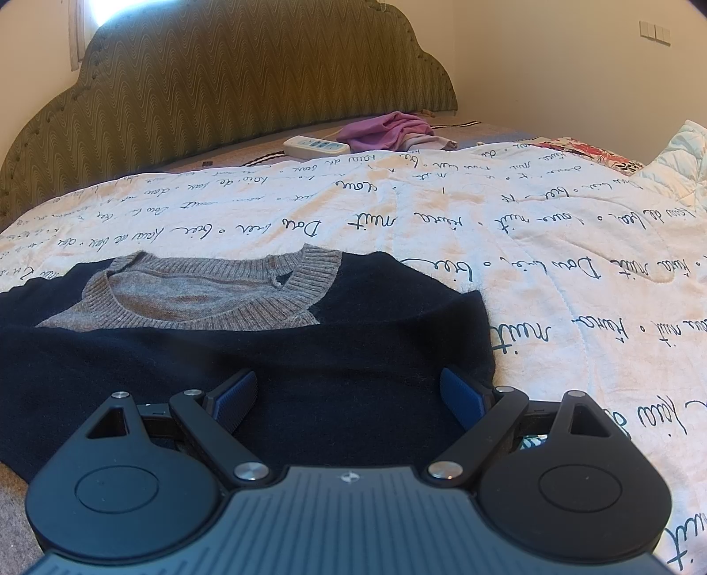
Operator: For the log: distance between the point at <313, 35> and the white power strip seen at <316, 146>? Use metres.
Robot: Approx. 0.649 m
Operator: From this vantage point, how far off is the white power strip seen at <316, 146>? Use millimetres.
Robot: Approx. 660 mm
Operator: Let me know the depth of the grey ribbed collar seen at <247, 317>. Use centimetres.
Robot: Approx. 17.8 cm
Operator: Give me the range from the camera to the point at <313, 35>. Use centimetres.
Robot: Approx. 89.7 cm
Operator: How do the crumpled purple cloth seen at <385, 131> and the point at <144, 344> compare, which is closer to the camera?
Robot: The point at <144, 344>
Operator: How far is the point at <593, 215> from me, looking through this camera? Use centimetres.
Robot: Approx. 24.0 cm
